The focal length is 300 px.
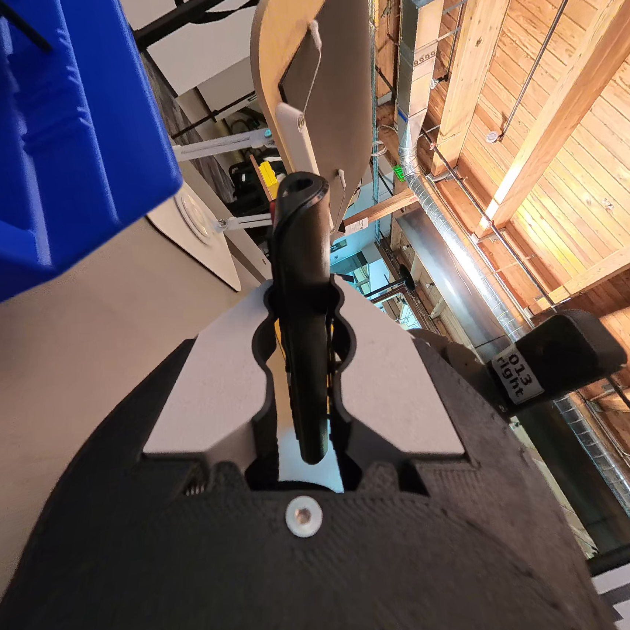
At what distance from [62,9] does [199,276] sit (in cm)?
24.5

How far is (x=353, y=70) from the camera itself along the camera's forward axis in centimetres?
40.7

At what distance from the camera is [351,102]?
0.430 metres

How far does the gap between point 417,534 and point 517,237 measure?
5058 mm

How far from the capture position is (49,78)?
11.6 centimetres

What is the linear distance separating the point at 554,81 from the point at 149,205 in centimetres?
400.5

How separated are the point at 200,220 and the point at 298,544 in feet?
1.414

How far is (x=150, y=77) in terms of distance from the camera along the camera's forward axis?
329.0cm

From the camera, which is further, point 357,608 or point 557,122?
point 557,122

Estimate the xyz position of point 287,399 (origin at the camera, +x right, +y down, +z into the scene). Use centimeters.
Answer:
(-4.6, 13.5, 47.5)

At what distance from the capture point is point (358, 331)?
97mm

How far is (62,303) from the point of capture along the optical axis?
0.157m

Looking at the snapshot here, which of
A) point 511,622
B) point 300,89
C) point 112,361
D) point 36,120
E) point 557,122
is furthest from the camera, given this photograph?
point 557,122

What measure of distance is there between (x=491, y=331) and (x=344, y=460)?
4.718 meters

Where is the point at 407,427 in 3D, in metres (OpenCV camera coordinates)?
(0.021, 0.025, 0.069)

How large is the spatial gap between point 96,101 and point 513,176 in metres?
3.985

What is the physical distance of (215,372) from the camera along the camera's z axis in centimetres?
8.1

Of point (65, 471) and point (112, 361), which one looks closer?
point (65, 471)

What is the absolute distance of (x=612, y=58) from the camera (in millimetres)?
2140

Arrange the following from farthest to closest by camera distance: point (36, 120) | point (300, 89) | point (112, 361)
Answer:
1. point (300, 89)
2. point (112, 361)
3. point (36, 120)

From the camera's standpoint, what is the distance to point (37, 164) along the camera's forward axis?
107 mm

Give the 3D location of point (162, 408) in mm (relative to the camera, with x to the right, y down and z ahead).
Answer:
(-37, 23, 71)
